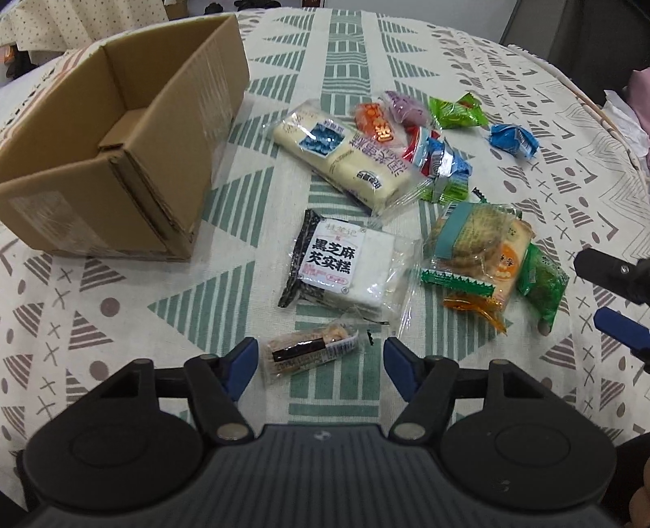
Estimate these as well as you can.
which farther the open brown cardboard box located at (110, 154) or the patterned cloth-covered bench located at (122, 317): the patterned cloth-covered bench
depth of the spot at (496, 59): 0.36 m
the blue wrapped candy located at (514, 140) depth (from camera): 0.25 m
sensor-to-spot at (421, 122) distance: 0.25 m
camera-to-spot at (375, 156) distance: 0.20 m
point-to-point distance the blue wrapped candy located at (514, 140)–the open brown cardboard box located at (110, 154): 0.35 m
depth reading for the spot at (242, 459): 0.05 m
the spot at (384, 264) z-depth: 0.18 m
